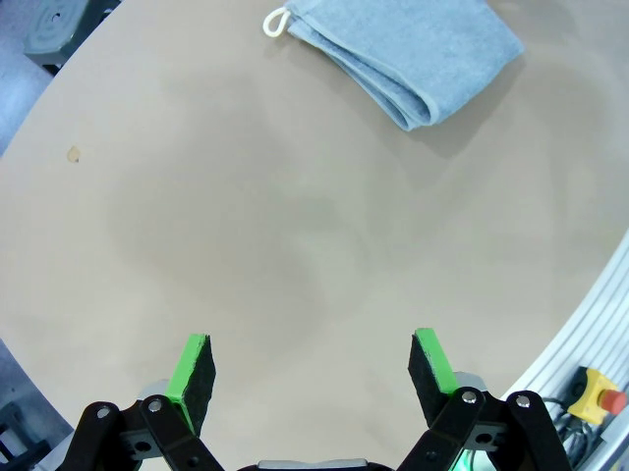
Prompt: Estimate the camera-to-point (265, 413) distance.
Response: 31.4 cm

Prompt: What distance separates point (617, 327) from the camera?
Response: 45.0 cm

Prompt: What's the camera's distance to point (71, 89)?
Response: 29.7 cm

